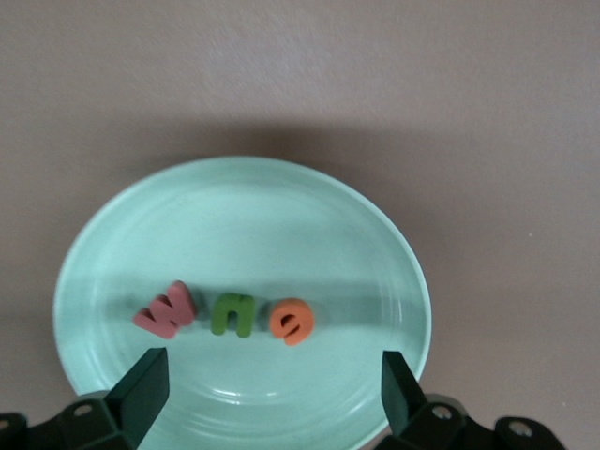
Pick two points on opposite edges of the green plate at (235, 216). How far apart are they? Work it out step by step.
Real span ≈ 18.9 cm
Edges: (53, 303), (429, 303)
Span in pixels = 429 - 53 = 376 px
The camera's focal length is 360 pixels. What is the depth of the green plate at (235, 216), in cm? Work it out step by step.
Depth = focal length · real span / span in pixels = 360 · 18.9 / 376 = 18.1 cm
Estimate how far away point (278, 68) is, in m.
0.180
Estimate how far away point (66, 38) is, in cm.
17.3
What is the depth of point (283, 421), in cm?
22.9
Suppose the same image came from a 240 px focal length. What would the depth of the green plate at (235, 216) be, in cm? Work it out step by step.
Depth = focal length · real span / span in pixels = 240 · 18.9 / 376 = 12.1 cm
